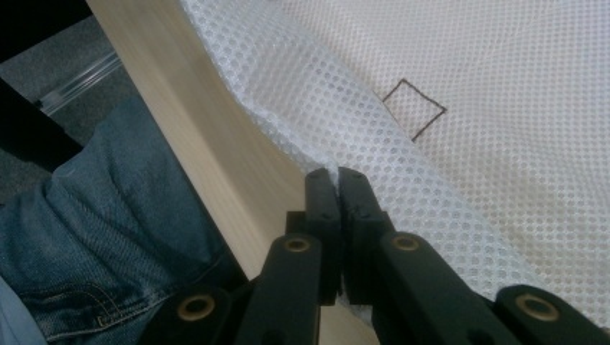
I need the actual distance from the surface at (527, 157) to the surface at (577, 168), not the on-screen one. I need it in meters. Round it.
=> About 0.02 meters, straight-line.
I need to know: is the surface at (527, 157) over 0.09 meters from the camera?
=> Yes.
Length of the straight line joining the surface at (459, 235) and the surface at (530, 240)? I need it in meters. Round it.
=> Approximately 0.07 meters.
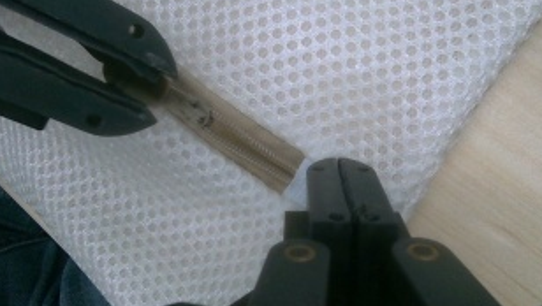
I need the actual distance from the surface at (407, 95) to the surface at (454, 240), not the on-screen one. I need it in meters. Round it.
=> About 0.04 meters, straight-line.
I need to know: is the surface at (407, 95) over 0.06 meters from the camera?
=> Yes.
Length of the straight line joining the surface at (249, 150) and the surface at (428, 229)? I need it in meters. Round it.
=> Approximately 0.06 meters.
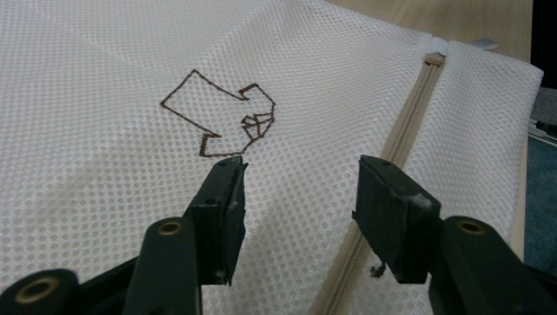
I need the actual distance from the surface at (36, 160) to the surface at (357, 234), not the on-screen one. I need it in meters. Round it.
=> About 0.17 meters, straight-line.
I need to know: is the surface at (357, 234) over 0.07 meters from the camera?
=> Yes.
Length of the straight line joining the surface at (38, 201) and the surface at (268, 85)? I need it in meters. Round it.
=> Approximately 0.14 meters.
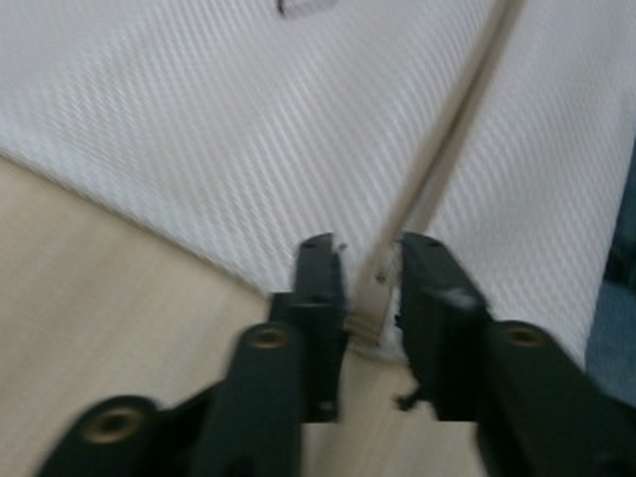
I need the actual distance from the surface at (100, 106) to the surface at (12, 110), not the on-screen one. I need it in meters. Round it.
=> About 0.03 meters, straight-line.
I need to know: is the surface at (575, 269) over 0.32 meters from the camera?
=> No.
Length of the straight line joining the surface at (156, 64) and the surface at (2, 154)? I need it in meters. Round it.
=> Approximately 0.07 meters.
